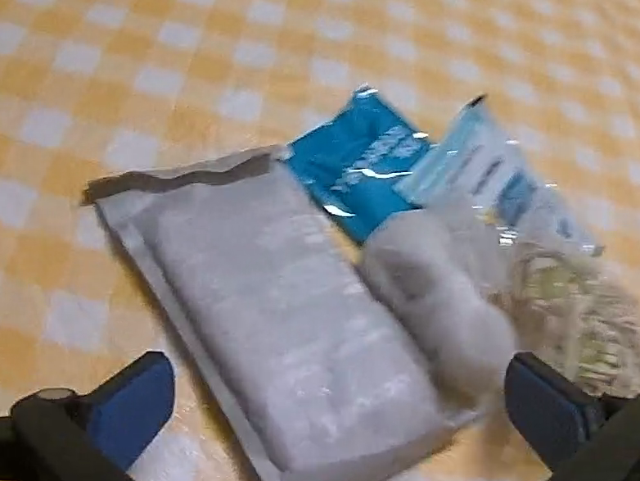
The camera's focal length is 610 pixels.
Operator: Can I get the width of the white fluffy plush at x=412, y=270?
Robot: ~2.8cm
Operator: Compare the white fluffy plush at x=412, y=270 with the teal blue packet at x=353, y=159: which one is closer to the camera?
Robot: the white fluffy plush
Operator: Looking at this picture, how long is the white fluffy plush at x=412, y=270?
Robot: ~7.3cm
